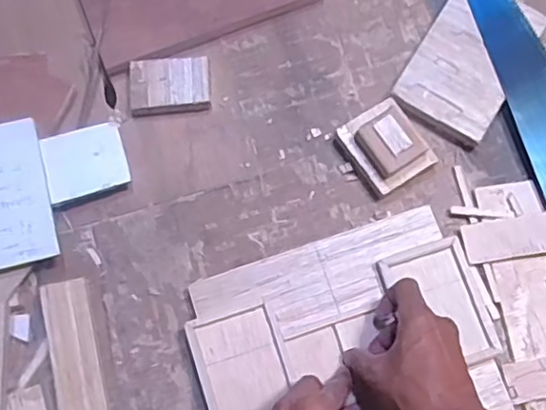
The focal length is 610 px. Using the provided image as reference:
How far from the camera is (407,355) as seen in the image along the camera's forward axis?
1.516 feet

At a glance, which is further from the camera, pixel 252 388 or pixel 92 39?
pixel 92 39

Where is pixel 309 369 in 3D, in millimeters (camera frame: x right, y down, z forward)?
(33, 146, 541)

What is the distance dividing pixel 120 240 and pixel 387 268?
0.258 m

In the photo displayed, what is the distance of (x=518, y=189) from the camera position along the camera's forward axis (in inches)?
23.46

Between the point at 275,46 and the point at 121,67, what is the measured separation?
161 millimetres

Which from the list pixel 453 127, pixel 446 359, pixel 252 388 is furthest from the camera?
pixel 453 127

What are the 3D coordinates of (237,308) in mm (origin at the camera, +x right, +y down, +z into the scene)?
(-33, 95, 559)

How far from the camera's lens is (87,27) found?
63.3 cm

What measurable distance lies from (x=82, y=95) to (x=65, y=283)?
0.193m

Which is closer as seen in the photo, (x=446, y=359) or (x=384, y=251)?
(x=446, y=359)

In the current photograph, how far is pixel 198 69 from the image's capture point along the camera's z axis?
0.621m

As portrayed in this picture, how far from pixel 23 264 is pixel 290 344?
0.254 m

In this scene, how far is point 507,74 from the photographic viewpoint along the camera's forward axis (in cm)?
61.1

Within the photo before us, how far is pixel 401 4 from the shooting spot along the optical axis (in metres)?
0.652

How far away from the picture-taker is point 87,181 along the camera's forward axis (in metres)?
0.589

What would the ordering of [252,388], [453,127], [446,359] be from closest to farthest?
[446,359], [252,388], [453,127]

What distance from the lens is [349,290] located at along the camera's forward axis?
568 millimetres

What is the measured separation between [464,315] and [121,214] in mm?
341

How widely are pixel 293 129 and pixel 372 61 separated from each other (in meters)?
0.113

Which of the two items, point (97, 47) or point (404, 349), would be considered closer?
point (404, 349)

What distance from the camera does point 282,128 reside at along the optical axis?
0.620 m

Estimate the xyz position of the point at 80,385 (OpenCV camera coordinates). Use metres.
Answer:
(-0.171, 0.160, 0.544)
